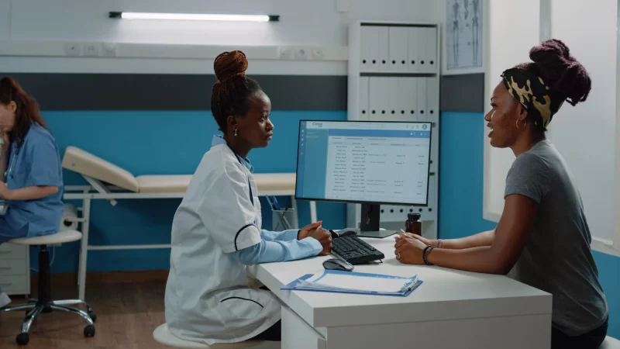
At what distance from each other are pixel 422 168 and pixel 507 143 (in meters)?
0.53

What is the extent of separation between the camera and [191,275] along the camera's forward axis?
1.99 m

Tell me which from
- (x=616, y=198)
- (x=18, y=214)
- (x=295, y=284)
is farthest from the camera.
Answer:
(x=18, y=214)

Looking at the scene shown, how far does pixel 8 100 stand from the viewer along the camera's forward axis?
3.68 m

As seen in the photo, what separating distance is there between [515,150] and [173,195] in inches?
96.9

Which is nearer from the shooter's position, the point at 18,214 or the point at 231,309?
the point at 231,309

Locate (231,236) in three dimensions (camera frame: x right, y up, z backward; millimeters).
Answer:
(-204, -162, -1914)

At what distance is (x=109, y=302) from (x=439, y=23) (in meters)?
2.61

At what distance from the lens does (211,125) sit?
15.4 feet

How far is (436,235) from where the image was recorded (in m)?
4.78

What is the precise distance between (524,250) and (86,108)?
129 inches

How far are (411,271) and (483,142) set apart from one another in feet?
7.65

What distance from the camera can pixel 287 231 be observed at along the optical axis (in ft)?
7.47

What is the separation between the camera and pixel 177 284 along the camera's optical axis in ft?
6.56

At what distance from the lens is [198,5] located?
4.63m

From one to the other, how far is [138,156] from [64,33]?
0.85m

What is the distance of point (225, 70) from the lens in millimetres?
2100

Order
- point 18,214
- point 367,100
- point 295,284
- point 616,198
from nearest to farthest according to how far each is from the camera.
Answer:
point 295,284 → point 616,198 → point 18,214 → point 367,100

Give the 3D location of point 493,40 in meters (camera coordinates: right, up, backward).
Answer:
(0.98, 0.72, -3.97)

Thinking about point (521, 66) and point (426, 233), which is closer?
point (521, 66)

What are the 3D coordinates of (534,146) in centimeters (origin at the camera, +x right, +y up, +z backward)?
(59, 7, -194)

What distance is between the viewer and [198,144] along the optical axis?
4691mm

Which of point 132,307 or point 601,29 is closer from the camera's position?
point 601,29
